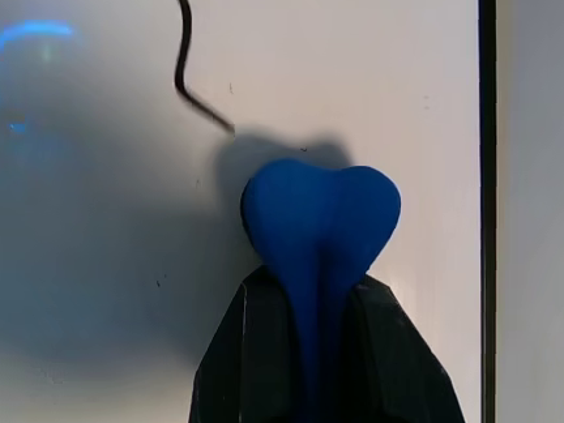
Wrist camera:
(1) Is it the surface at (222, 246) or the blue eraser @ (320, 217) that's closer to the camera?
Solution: the blue eraser @ (320, 217)
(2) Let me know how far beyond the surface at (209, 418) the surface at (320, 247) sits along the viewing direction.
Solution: approx. 3.6 centimetres
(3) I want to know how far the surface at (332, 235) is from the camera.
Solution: approx. 11.4 centimetres
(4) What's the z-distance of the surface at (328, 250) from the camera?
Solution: approx. 11.3 centimetres
